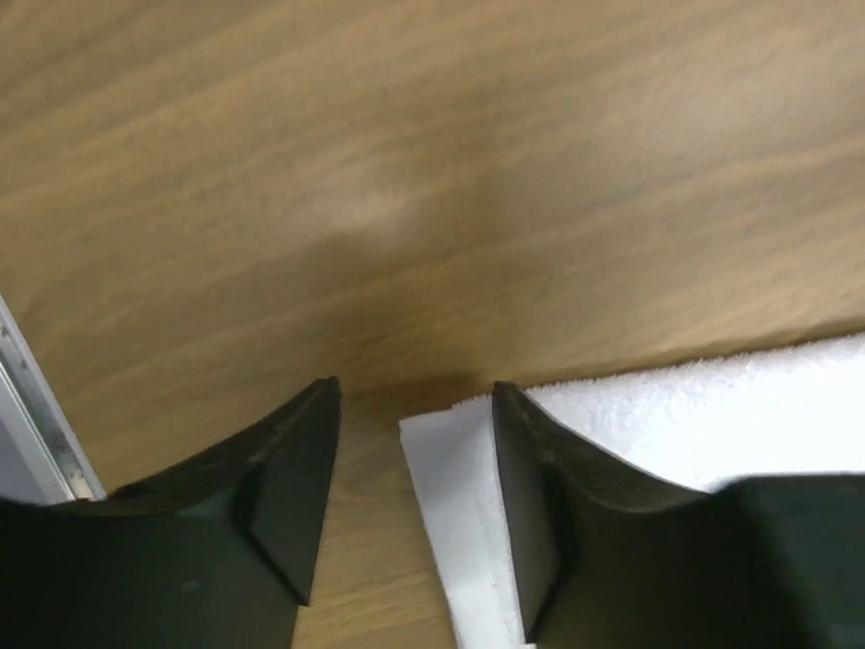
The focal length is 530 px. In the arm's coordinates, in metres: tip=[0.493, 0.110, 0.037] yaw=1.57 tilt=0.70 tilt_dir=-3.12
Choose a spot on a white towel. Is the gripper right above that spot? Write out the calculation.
White towel: pixel (704, 425)
Going straight down, the gripper lands at: (418, 377)
Error right in the picture ≈ 0.091 m
Error up in the picture ≈ -0.017 m
Picture right, in the arm's axes = (cos(yaw), sin(yaw)) = (cos(1.57), sin(1.57)) = (0.001, 1.000)
Picture up, in the arm's axes = (-sin(yaw), cos(yaw)) = (-1.000, 0.001)
Move = error right · picture right + error up · picture up = 0.091 · (0.001, 1.000) + (-0.017) · (-1.000, 0.001) = (0.017, 0.091) m
New position = tip + move = (0.493, 0.110) + (0.017, 0.091) = (0.510, 0.201) m
Distance to move = √(0.017² + 0.091²) = 0.093 m
Lined up (within 0.02 m)? 0.093 ≥ 0.02, so no
